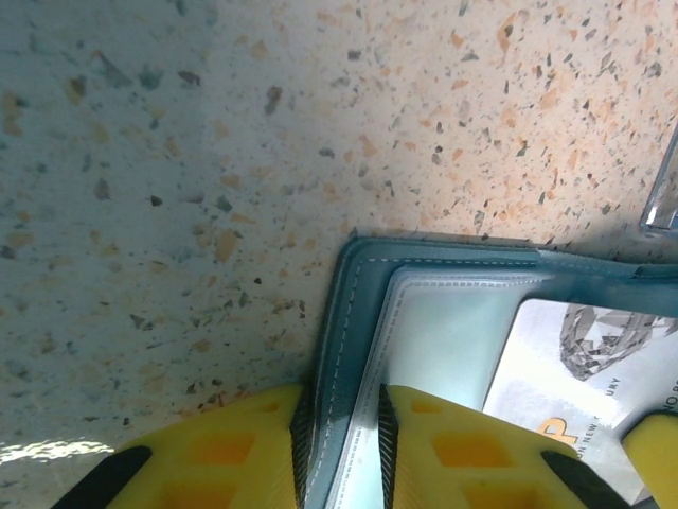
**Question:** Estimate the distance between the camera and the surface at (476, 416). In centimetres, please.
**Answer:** Around 7.3 centimetres.

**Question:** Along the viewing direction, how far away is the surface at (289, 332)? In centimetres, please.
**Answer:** Around 8.3 centimetres.

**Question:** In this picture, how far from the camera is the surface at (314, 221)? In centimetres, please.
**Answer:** Around 7.5 centimetres.

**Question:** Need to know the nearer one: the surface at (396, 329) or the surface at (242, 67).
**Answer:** The surface at (242, 67).

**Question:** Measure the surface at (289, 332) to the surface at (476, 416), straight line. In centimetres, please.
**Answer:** Around 3.8 centimetres.

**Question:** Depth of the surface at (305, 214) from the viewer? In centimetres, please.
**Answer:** Around 7.4 centimetres.

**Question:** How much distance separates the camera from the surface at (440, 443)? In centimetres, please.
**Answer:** Around 6.6 centimetres.

